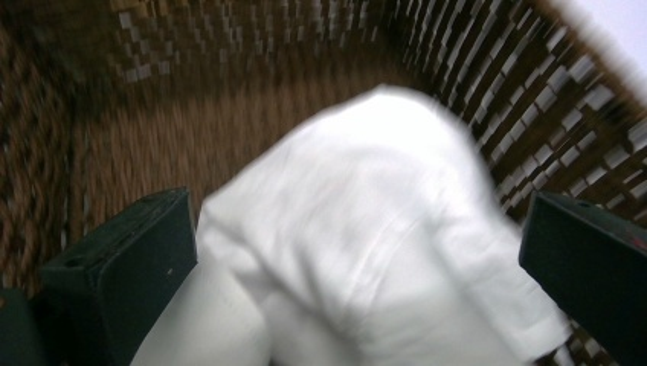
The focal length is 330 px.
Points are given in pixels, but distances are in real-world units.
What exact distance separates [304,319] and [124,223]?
0.06 metres

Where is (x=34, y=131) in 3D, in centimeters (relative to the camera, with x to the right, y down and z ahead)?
(-16.4, -2.9, 18.7)

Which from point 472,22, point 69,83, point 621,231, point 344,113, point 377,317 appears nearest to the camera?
point 621,231

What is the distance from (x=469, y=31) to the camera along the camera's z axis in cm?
19.6

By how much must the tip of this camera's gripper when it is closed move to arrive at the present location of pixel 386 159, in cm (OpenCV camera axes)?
(1.6, -1.7, 2.2)

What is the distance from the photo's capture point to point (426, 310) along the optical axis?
0.10 meters

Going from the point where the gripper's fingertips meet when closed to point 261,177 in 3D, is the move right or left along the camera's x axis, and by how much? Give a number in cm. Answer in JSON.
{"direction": "left", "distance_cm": 3.5}

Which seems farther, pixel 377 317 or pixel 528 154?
pixel 528 154

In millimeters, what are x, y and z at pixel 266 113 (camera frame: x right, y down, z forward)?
(-41, -50, 239)

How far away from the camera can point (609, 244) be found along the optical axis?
0.07 metres

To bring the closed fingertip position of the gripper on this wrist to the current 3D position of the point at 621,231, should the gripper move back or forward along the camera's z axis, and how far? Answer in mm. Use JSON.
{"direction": "back", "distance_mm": 47}

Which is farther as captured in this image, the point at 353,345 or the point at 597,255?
the point at 353,345

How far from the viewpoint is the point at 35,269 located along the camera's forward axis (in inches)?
6.40

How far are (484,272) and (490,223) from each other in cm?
2.2

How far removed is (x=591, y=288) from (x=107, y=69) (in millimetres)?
288

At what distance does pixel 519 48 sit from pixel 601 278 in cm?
14.0

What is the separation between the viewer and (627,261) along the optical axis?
0.06 meters

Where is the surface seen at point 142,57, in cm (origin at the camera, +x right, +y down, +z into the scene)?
(-13.0, -9.1, 23.7)

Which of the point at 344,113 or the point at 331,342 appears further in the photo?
the point at 344,113

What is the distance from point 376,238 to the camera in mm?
107

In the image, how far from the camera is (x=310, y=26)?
0.842 ft

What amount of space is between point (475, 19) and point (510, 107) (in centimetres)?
5.6

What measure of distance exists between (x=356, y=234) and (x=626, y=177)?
4.44 inches

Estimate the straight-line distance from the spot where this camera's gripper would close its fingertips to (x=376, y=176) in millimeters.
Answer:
20

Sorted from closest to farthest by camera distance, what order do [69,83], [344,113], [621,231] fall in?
[621,231], [344,113], [69,83]

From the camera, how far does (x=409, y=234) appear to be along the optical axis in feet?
0.36

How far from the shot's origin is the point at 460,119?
8.68 inches
